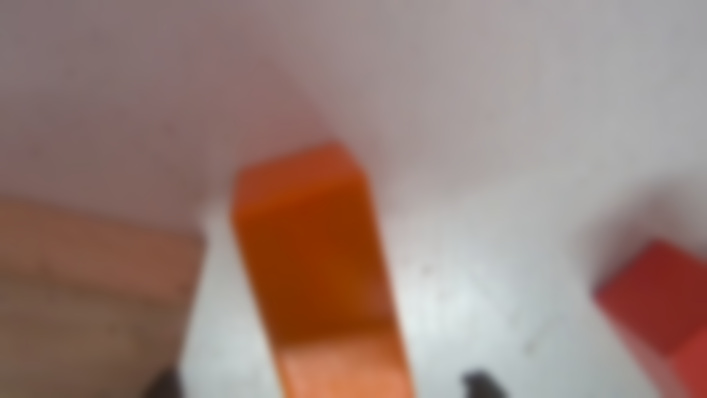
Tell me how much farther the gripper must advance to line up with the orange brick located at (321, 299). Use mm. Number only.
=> 11
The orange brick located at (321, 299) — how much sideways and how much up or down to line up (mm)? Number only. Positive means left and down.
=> (-1, -16)
